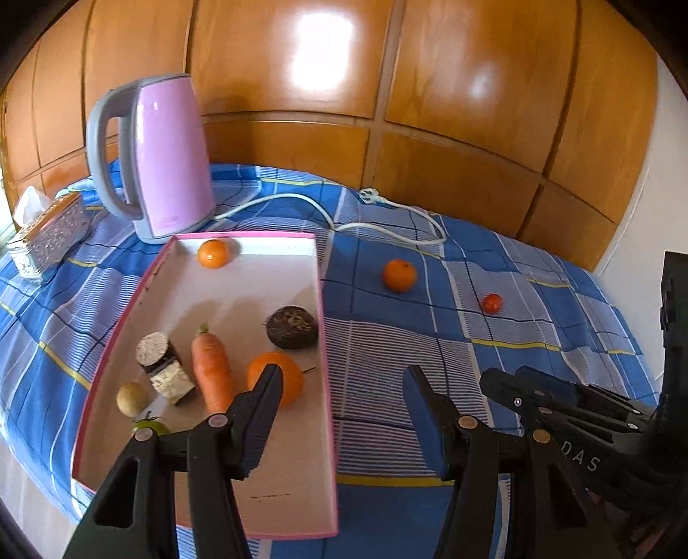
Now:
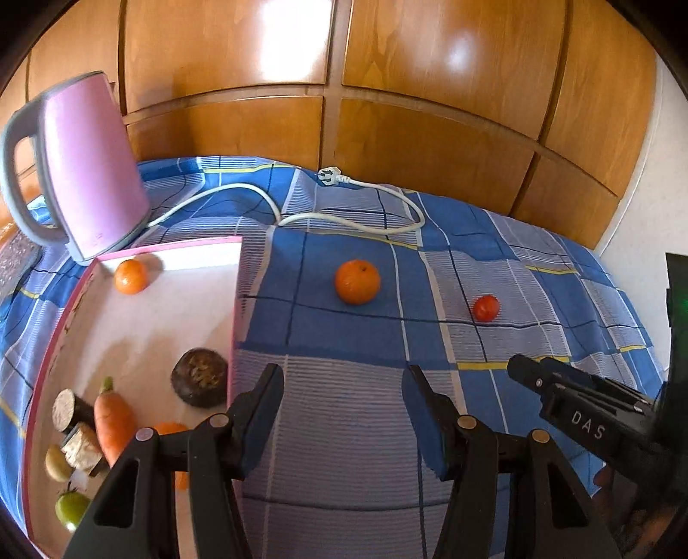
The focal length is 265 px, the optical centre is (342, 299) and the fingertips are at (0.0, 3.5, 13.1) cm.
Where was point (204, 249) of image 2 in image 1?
[281, 239]
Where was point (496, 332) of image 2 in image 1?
[499, 321]
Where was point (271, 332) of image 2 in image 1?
[339, 304]
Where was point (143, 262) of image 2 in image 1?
[227, 243]
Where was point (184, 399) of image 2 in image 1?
[275, 342]
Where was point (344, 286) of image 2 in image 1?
[391, 277]
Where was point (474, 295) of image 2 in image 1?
[483, 294]
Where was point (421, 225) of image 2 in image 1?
[443, 241]
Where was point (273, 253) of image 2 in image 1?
[333, 250]
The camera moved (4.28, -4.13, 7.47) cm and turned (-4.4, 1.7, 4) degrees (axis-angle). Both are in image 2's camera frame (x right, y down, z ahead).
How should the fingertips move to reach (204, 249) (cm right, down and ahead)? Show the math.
Match in image 1: (281, 239)
Lens distortion: too large to triangulate
Depth by eye ≈ 21.8 cm
Right of the camera ≈ -12.8 cm
Down from the camera ≈ -4.7 cm
Offset = (right, down, depth) - fingertips = (-12.8, -4.7, 21.8) - (0.0, 3.5, 13.1) = (-12.8, -8.2, 8.7) cm
Between the fingers? no
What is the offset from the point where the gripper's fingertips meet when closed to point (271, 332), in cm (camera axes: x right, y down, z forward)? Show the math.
Match in image 1: (339, 304)
Lens distortion: small
Corrected for the turn = (339, 304) rotated by (4.4, -1.7, -4) degrees = (331, 284)
Parallax in x = 331 - 271 = 60 px
Pixels from centre = 331 - 342 = -11 px
Depth = (focal length * move right - pixels from centre * move ahead) / parallax = (265 * 4.28 - (-11) * 7.47) / 60 = (1134.2 - (-82.17)) / 60 = 1216.37 / 60 = 20.3 cm
Right of the camera = (x - centre x) * depth / focal length = (271 - 342) * 20.3 / 265 = -5.4 cm
Down from the camera = (y - centre y) * depth / focal length = (332 - 299) * 20.3 / 265 = 2.5 cm
Offset = (right, down, depth) - fingertips = (-5.4, 2.5, 20.3) - (0.0, 3.5, 13.1) = (-5.4, -1.0, 7.2) cm
Between the fingers? no
